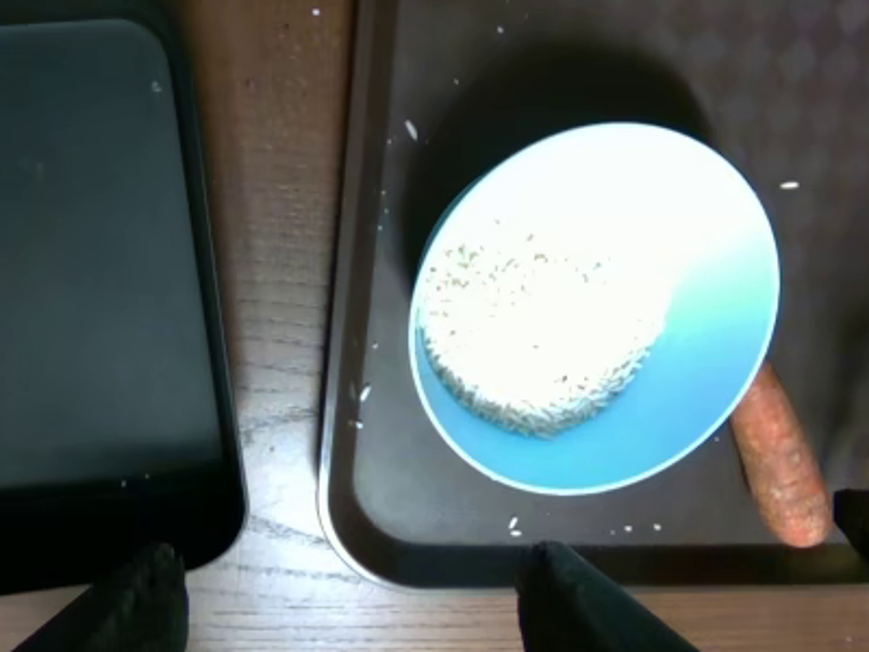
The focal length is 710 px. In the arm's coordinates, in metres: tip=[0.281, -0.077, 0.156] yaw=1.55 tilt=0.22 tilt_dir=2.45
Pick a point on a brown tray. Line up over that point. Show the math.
Brown tray: at (830, 53)
Where the gripper would land: (281, 290)
Offset right in the picture ≈ 0.196 m
Offset up in the picture ≈ 0.085 m
Picture right, in the arm's axes = (cos(yaw), sin(yaw)) = (cos(1.55), sin(1.55)) = (0.021, 1.000)
Picture up, in the arm's axes = (-sin(yaw), cos(yaw)) = (-1.000, 0.021)
Move = offset right × picture right + offset up × picture up = 0.196 × (0.021, 1.000) + 0.085 × (-1.000, 0.021) = (-0.081, 0.198) m
Target = tip + move = (0.281, -0.077) + (-0.081, 0.198) = (0.200, 0.121) m
Length of the move = √((-0.081)² + 0.198²) = 0.214 m
Lined up before moving (within 0.02 m)? 0.214 ≥ 0.02, so no
